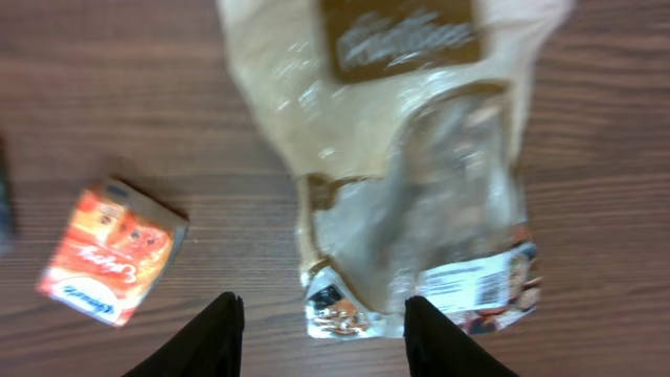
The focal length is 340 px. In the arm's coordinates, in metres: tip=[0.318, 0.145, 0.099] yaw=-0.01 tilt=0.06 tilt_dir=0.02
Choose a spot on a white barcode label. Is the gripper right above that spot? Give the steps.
White barcode label: pixel (456, 296)
Spot straight below the gripper: (322, 172)
Error right in the image ≈ 0.078 m
Error up in the image ≈ -0.070 m
Image right, in the arm's axes = (cos(yaw), sin(yaw)) = (cos(-0.01), sin(-0.01)) = (1.000, -0.010)
Image up, in the arm's axes = (-sin(yaw), cos(yaw)) = (0.010, 1.000)
Move = error right × image right + error up × image up = 0.078 × (1.000, -0.010) + (-0.070) × (0.010, 1.000) = (0.077, -0.071) m
Target = tip + move = (0.318, 0.145) + (0.077, -0.071) = (0.395, 0.074) m
Distance to move = √(0.077² + (-0.071)²) = 0.105 m
Lined up (within 0.02 m)? 0.105 ≥ 0.02, so no
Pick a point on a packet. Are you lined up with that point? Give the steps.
Packet: pixel (124, 236)
Spot straight below the gripper: (322, 172)
Error right in the image ≈ -0.106 m
Error up in the image ≈ -0.027 m
Image right, in the arm's axes = (cos(yaw), sin(yaw)) = (cos(-0.01), sin(-0.01)) = (1.000, -0.010)
Image up, in the arm's axes = (-sin(yaw), cos(yaw)) = (0.010, 1.000)
Move = error right × image right + error up × image up = -0.106 × (1.000, -0.010) + (-0.027) × (0.010, 1.000) = (-0.106, -0.026) m
Target = tip + move = (0.318, 0.145) + (-0.106, -0.026) = (0.212, 0.119) m
Distance to move = √((-0.106)² + (-0.026)²) = 0.109 m
Lined up (within 0.02 m)? 0.109 ≥ 0.02, so no
